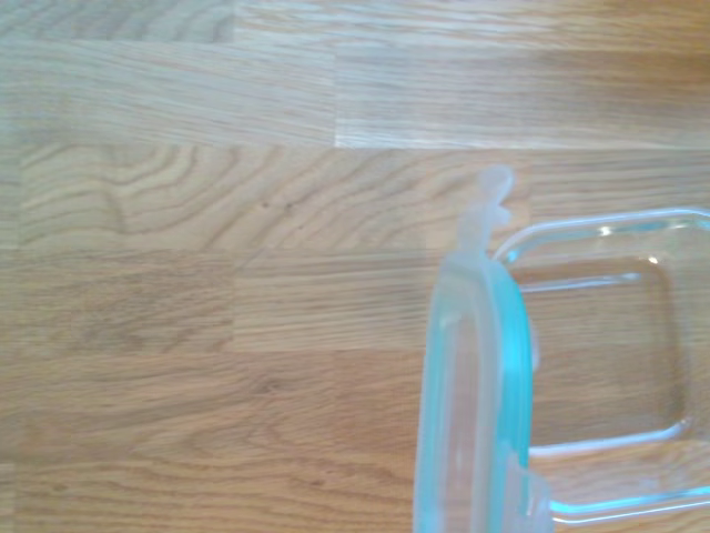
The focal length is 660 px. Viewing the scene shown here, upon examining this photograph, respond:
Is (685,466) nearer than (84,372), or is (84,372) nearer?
(84,372)

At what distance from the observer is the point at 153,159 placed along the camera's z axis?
326 mm

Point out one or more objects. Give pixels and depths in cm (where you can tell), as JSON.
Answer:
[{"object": "lid", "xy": [472, 390]}, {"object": "container", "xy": [605, 332], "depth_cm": 34.2}]

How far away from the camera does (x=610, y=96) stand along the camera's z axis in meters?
0.35

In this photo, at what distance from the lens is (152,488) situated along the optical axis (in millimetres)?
321

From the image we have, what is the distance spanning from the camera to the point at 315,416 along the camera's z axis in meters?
0.33

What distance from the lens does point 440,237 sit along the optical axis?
0.34 m

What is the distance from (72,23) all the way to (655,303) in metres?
0.32

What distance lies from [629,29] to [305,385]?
9.76 inches

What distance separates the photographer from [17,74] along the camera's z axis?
32.1 centimetres

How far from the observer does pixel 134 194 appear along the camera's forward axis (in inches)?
12.78

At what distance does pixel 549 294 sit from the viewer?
0.34 meters

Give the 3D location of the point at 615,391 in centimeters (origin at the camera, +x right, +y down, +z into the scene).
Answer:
(12.8, 6.1, 34.1)

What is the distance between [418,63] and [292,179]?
0.286 ft

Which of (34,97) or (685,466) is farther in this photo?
(685,466)

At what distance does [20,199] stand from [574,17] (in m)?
0.29

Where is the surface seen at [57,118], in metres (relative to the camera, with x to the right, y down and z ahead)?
(-0.148, -0.073, 0.322)
